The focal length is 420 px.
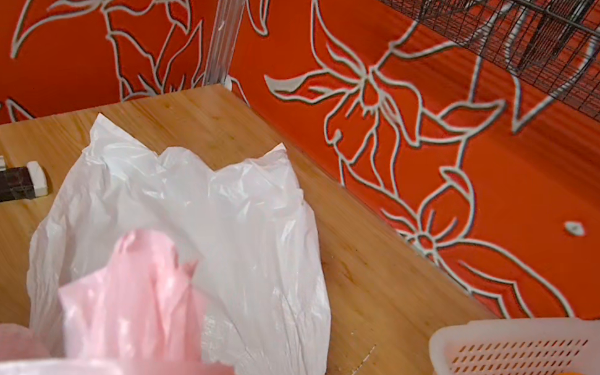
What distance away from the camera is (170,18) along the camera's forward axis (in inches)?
29.58

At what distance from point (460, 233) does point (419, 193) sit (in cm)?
7.9

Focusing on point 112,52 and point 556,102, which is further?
point 112,52

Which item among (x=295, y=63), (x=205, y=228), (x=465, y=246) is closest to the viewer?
(x=205, y=228)

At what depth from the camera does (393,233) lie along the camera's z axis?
687mm

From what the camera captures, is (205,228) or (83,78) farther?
(83,78)

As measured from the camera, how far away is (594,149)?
557 mm

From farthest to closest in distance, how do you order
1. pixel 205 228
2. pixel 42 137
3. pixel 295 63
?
1. pixel 295 63
2. pixel 42 137
3. pixel 205 228

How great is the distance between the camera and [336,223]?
65.5cm

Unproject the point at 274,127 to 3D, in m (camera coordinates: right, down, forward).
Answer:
(-0.057, -0.105, 0.836)

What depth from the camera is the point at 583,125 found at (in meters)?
0.560

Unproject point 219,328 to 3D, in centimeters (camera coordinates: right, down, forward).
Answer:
(-8.5, 13.9, 41.9)

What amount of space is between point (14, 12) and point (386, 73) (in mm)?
538

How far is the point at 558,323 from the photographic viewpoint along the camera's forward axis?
1.557 ft

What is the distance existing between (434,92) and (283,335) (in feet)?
1.293

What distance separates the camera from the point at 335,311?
521 millimetres

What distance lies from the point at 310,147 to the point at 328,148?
0.038 metres

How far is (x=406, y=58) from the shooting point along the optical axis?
0.661 m

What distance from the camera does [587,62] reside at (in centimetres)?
53.2

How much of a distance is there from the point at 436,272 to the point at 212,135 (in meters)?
0.403

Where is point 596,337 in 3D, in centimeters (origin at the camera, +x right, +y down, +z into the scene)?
(29.8, 15.0, 49.7)

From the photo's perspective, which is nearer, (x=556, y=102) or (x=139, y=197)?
(x=139, y=197)

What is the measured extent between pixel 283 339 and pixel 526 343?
0.237 metres
